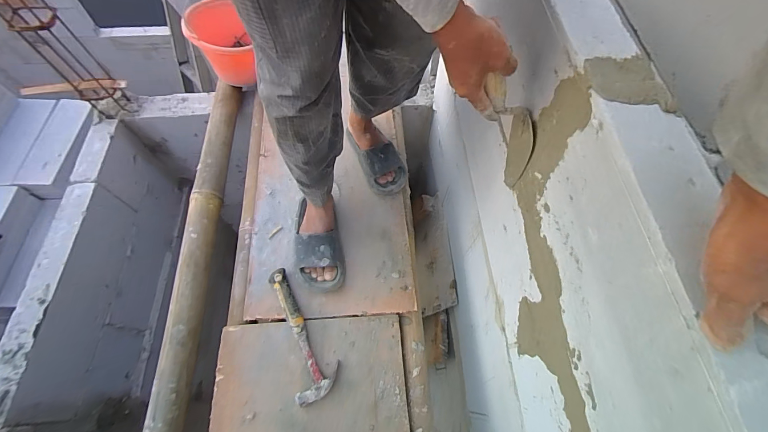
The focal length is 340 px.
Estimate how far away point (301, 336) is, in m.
0.710
